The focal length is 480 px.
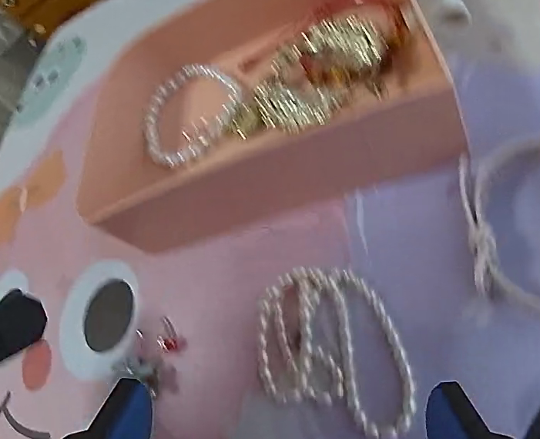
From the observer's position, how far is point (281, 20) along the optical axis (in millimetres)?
262

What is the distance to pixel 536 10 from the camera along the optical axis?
7.68 inches

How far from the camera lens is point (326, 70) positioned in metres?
0.23

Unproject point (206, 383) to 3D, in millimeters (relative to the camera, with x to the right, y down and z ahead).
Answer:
(-28, 70, 195)

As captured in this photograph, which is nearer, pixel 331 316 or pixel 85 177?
pixel 331 316

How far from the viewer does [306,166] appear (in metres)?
0.18

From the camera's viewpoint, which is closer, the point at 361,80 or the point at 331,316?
the point at 331,316

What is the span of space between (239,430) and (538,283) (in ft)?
0.42

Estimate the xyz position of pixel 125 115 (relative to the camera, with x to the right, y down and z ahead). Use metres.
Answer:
(-0.085, -0.063, 0.268)

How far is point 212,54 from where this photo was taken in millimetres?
282

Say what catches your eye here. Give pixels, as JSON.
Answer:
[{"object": "pearl bracelet", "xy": [334, 348]}]

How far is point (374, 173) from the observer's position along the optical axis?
7.38 inches

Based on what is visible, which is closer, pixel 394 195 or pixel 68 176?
pixel 394 195

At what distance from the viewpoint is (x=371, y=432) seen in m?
0.15

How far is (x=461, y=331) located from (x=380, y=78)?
124 mm

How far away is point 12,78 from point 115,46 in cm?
103.5

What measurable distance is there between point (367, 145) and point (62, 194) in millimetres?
237

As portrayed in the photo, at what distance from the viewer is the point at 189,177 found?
0.607ft
